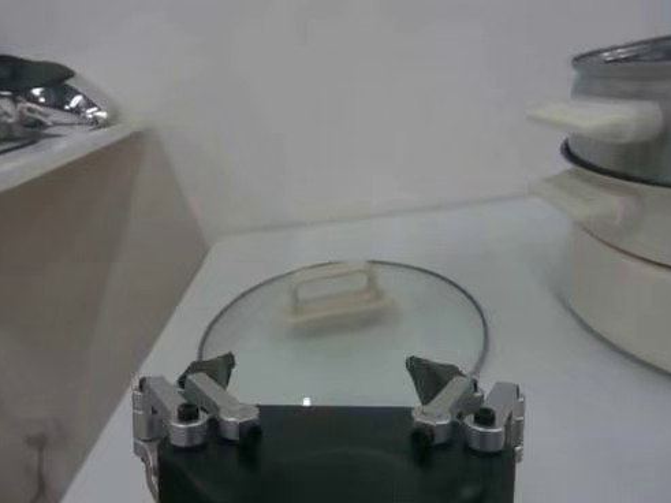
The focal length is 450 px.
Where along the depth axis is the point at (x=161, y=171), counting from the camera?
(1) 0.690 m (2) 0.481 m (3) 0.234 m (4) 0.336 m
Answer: (1)
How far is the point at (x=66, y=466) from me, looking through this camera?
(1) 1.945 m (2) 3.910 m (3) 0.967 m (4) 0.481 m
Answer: (3)
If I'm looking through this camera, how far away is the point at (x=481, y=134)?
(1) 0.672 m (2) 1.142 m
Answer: (1)
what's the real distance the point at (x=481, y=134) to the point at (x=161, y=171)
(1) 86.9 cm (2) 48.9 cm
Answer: (2)
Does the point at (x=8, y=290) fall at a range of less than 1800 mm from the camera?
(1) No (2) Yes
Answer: (2)
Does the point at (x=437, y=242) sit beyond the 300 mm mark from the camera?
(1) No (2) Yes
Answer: (2)
